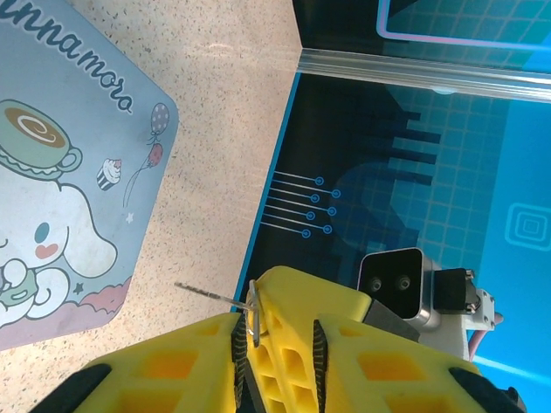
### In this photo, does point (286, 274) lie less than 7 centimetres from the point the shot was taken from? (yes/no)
No

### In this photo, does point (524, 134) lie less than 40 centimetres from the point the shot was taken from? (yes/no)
No

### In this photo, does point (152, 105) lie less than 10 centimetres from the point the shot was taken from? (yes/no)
No

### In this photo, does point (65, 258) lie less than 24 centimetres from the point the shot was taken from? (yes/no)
Yes

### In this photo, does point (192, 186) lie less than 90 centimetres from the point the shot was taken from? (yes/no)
Yes

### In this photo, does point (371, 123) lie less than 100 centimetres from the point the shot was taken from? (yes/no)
Yes

